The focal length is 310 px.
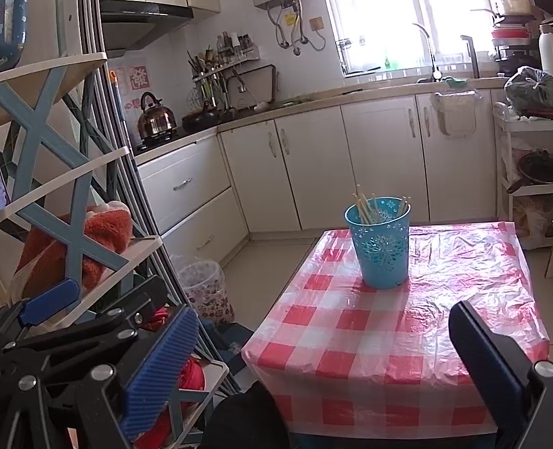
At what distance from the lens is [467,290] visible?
0.50 metres

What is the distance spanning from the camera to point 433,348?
0.41 m

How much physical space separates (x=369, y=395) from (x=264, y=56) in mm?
2142

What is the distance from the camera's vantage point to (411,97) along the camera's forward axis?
1247mm

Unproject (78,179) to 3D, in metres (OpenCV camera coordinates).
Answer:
(-0.287, -0.061, 0.373)

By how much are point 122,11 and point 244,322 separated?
1.60 m

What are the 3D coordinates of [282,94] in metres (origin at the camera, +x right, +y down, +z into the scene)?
(0.018, -0.911, 2.040)

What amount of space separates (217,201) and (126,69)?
1.13 m

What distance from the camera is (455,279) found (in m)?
0.54

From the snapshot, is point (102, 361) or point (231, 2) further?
point (231, 2)

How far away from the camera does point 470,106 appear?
1.03m

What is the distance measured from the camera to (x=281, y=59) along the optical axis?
1931 mm

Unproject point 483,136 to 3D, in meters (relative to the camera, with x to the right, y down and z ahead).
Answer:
(0.951, -0.419, 1.161)

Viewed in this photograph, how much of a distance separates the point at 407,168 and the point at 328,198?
465 mm

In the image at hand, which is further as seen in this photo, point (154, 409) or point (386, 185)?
point (386, 185)

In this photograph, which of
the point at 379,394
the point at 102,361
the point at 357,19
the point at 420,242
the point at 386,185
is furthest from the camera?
the point at 357,19

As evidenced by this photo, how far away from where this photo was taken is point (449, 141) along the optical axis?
1.25 metres

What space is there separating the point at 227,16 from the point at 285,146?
4.082ft

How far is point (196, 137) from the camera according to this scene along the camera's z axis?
160.0 cm

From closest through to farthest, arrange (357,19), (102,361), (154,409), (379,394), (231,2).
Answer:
(154,409) < (102,361) < (379,394) < (357,19) < (231,2)

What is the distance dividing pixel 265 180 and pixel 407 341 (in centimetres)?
143.9

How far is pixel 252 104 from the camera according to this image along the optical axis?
2028 mm

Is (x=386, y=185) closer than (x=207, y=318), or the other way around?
(x=207, y=318)
